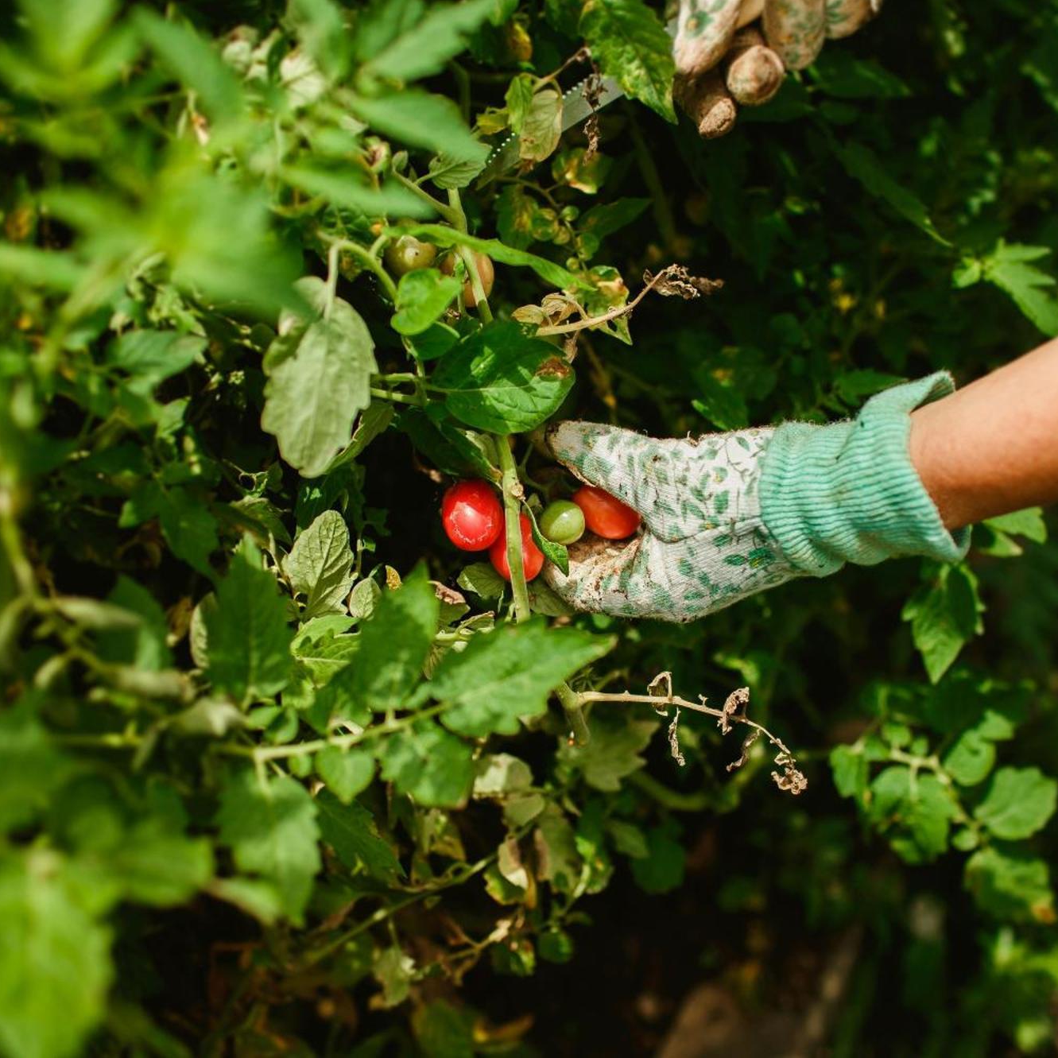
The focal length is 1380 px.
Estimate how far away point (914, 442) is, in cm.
70.9
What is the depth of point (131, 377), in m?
0.621
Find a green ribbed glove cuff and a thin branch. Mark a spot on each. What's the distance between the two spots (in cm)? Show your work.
Green ribbed glove cuff: at (854, 487), depth ≈ 71.9 cm
Thin branch: at (715, 713), depth ≈ 73.4 cm
Gap across the image ≈ 14.0 cm
Depth gap = 73.4 - 71.9 = 1.5 cm
Distance = sqrt(gap across the image^2 + depth gap^2) = sqrt(14.0^2 + 1.5^2) = 14.1 cm
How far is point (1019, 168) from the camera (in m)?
0.968
